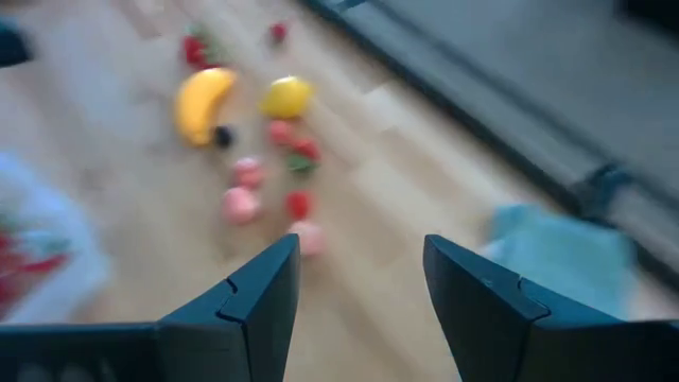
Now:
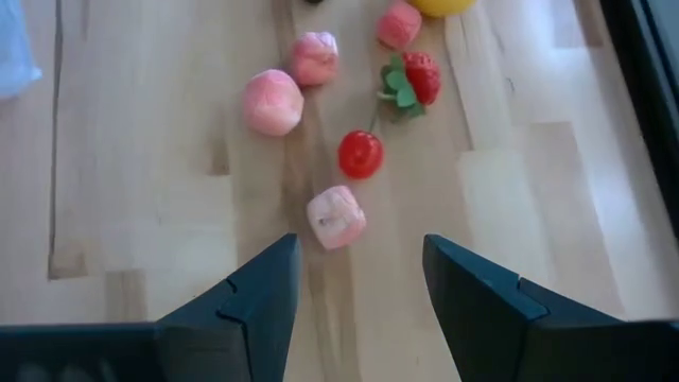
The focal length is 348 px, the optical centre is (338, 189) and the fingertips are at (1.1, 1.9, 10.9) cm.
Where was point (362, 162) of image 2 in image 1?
[301, 205]
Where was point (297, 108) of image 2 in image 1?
[253, 200]
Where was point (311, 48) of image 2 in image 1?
[243, 168]
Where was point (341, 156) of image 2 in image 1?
[289, 211]
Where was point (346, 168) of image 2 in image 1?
[295, 214]
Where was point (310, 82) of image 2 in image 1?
[252, 184]
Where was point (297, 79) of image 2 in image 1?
[245, 186]
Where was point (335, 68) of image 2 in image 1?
[261, 170]
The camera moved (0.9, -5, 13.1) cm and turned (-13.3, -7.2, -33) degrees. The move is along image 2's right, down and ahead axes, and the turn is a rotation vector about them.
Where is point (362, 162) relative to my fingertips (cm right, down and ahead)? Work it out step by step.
In image 1: (301, 205)
Lens distortion: small
With the camera's turn undone = (301, 205) rotated by (13.3, 7.2, 33) degrees = (363, 117)
Disparity in y = 117 - 162 = -45 px
Pixels from centre = 117 - 189 = -72 px
Depth = (focal length * move down - pixels from centre * move ahead) / disparity = (348 * (-5) - (-72) * 13.1) / (-45) = (-1740 - (-943.2)) / (-45) = -796.8 / (-45) = 17.7 cm
Right of the camera = (x - centre x) * depth / focal length = (362 - 338) * 17.7 / 348 = 1.2 cm
Down from the camera = (y - centre y) * depth / focal length = (162 - 189) * 17.7 / 348 = -1.4 cm
From the fingertips = (right, down, depth) - fingertips = (1.2, -1.4, 17.7) - (1.1, 1.9, 10.9) = (0.1, -3.3, 6.8) cm
Between the fingers? no
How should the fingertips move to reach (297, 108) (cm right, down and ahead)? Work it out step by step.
In image 1: (253, 200)
Lens distortion: small
With the camera's turn undone = (253, 200) rotated by (13.3, 7.2, 33) degrees = (325, 86)
Disparity in x = 325 - 297 = 28 px
Pixels from centre = 325 - 338 = -13 px
Depth = (focal length * move right - pixels from centre * move ahead) / disparity = (348 * 0.9 - (-13) * 13.1) / 28 = (313.2 - (-170.3)) / 28 = 483.5 / 28 = 17.3 cm
Right of the camera = (x - centre x) * depth / focal length = (297 - 338) * 17.3 / 348 = -2.0 cm
Down from the camera = (y - centre y) * depth / focal length = (108 - 189) * 17.3 / 348 = -4.0 cm
From the fingertips = (right, down, depth) - fingertips = (-2.0, -4.0, 17.3) - (1.1, 1.9, 10.9) = (-3.1, -5.9, 6.4) cm
Between the fingers? no
